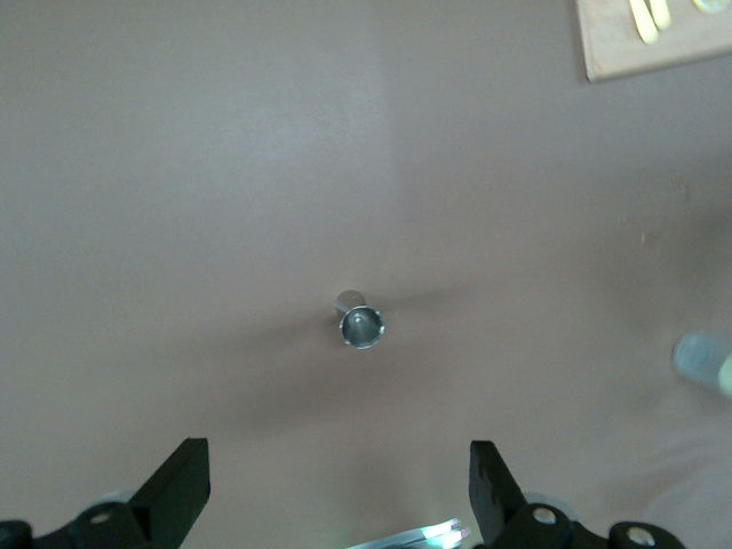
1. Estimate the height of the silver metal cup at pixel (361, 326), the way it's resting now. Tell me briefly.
It stands 0.106 m high.
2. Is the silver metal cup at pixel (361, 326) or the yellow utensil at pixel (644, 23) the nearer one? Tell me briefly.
The silver metal cup is the nearer one.
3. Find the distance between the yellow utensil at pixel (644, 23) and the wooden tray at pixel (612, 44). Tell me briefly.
The distance is about 0.049 m.
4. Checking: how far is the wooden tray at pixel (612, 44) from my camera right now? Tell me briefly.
0.576 m from the camera.
